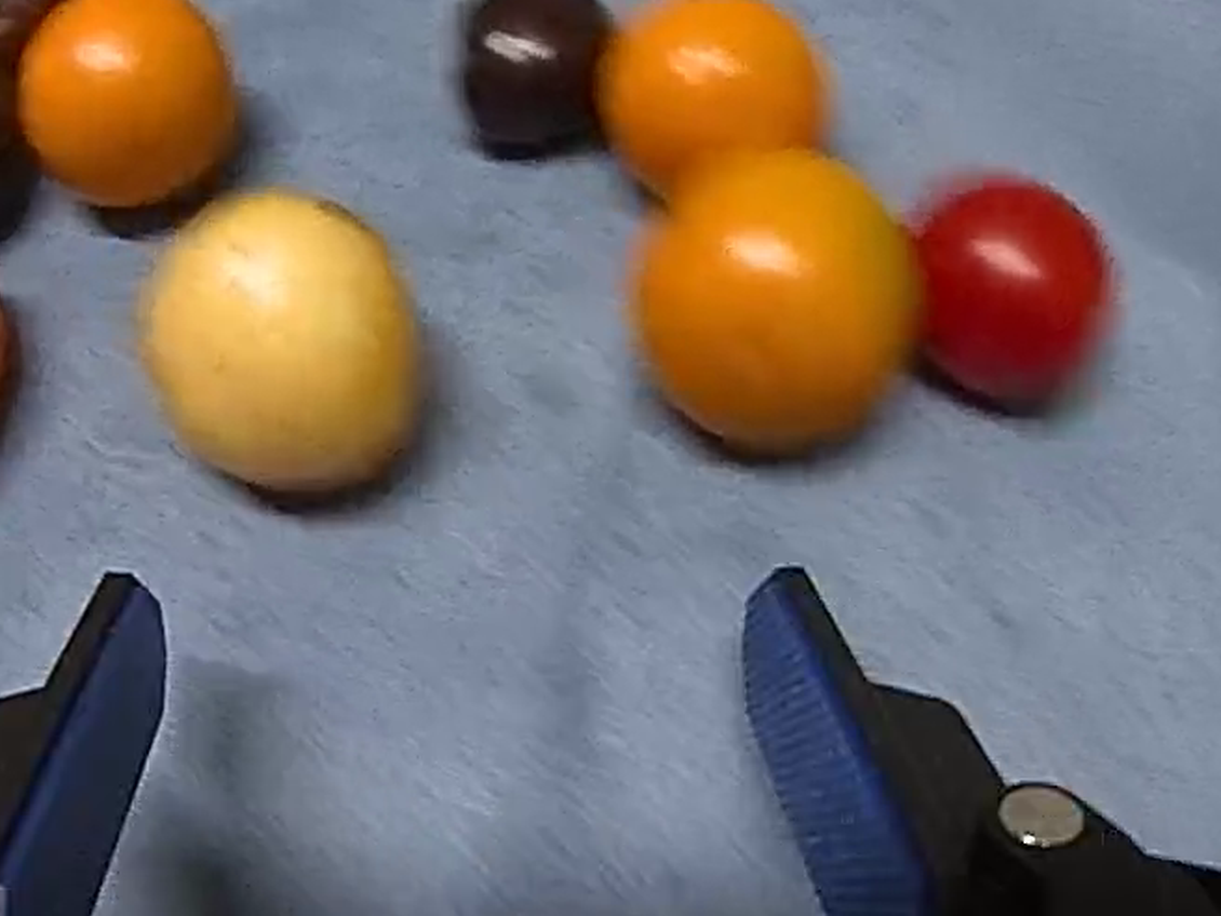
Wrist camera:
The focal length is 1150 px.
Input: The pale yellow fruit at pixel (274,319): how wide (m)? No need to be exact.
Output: 0.04
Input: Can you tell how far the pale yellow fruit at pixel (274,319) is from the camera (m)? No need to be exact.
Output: 0.14
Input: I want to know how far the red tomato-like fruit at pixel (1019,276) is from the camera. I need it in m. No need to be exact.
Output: 0.14
